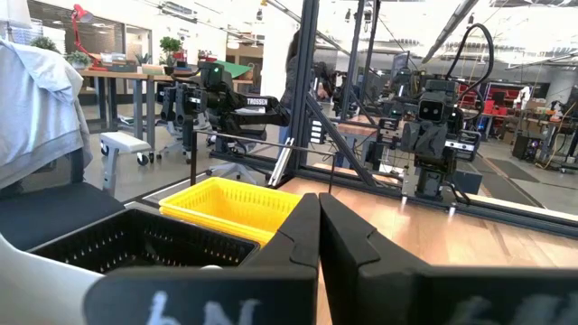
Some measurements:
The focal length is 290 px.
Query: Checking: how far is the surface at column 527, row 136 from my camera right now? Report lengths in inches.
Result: around 171.0 in
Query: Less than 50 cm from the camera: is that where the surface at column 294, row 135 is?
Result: no
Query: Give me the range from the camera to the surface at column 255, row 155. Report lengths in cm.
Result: around 95.0 cm
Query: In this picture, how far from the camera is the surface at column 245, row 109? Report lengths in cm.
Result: around 94.5 cm
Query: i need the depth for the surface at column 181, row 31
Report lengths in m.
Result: around 4.423 m
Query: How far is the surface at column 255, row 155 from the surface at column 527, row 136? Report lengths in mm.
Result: around 5020 mm
